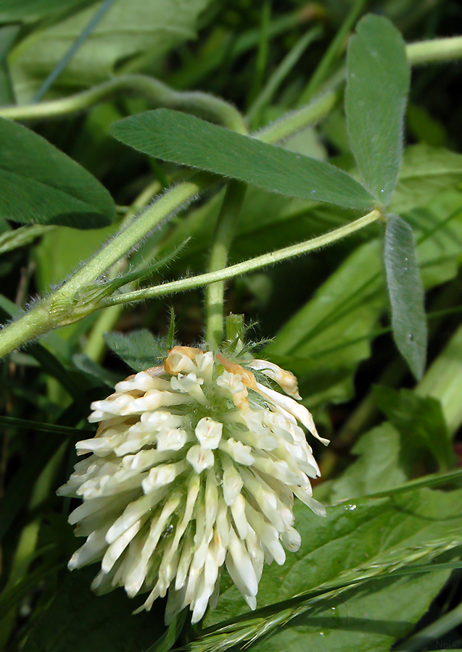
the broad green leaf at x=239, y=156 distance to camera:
9 cm.
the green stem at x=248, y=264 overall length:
3 cm.
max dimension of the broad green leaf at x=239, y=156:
3 cm.
